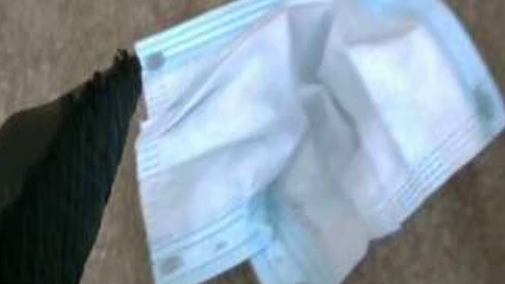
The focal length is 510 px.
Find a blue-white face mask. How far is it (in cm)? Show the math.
Position in the image: (316, 103)
Endpoints: (178, 26), (383, 234)
Apparent span = √((383 - 178)² + (234 - 26)²) = 292 px
True span ≈ 10.5 cm
Distance = focal length · true span / apparent span = 510 · 10.5 / 292 = 18.3 cm
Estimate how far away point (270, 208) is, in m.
0.172
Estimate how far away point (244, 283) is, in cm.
18.1
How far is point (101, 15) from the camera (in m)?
0.214
